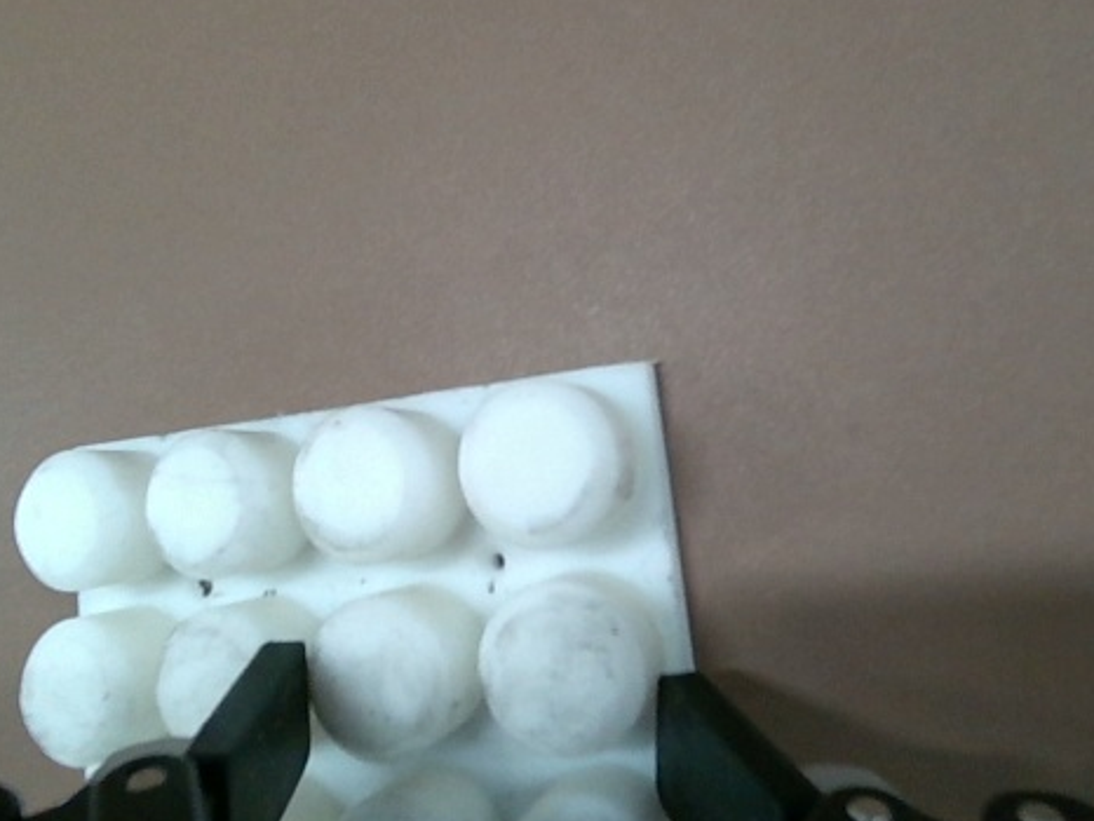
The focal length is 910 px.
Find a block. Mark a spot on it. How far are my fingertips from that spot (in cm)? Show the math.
Where the fingertips would meet: pixel (495, 690), depth ≈ 16.4 cm
Block: pixel (463, 545), depth ≈ 16.1 cm
Ahead = object depth − fingertip depth = 16.1 − 16.4 = -0.3 cm
Right of the fingertips ≈ -0.5 cm
Down from the fingertips ≈ -2.7 cm
Total distance = √(ahead² + right² + down²) = √((-0.3)² + (-0.5)² + (-2.7)²) = 2.8 cm
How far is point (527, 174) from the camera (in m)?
0.176
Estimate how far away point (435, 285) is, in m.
0.180
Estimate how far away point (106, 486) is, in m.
0.169
